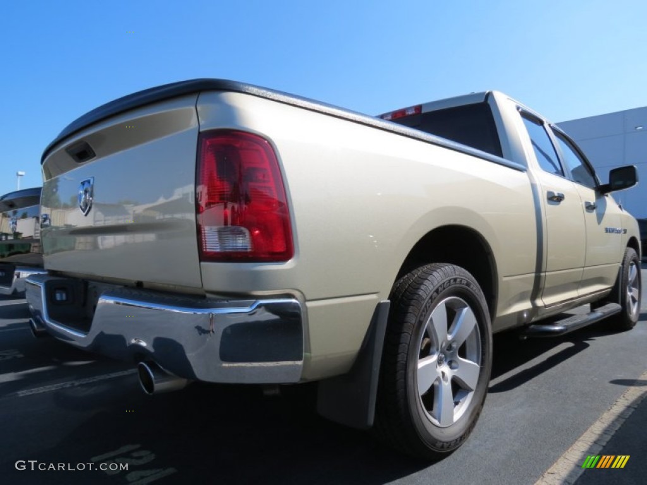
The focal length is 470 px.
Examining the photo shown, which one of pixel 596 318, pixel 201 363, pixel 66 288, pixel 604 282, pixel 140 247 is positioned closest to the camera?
pixel 201 363

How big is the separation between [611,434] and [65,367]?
155 inches

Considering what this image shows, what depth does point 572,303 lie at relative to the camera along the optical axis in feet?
11.8

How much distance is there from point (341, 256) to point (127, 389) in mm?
2306

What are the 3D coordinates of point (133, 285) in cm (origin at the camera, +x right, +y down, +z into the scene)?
(-80, 18, 196)

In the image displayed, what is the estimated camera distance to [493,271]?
2.62 metres

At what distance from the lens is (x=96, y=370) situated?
3.74 meters

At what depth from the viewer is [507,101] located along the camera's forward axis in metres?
3.43

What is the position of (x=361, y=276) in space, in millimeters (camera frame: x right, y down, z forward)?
(148, 133, 1810)

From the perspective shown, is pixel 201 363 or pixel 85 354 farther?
pixel 85 354

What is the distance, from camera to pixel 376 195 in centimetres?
188

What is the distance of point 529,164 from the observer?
3.22 m

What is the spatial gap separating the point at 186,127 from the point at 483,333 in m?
1.76

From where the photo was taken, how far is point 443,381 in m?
2.23

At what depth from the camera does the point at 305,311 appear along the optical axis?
1626mm

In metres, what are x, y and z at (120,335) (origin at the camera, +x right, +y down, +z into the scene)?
(-0.78, 0.36, 1.80)

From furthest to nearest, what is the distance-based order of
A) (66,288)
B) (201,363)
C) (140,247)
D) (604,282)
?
(604,282) > (66,288) > (140,247) > (201,363)

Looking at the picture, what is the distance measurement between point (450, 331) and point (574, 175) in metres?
2.56

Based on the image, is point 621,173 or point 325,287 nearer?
point 325,287

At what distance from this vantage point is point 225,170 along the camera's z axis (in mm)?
1593

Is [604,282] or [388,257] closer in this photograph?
[388,257]

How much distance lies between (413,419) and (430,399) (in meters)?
0.44

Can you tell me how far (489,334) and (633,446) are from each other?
0.86m
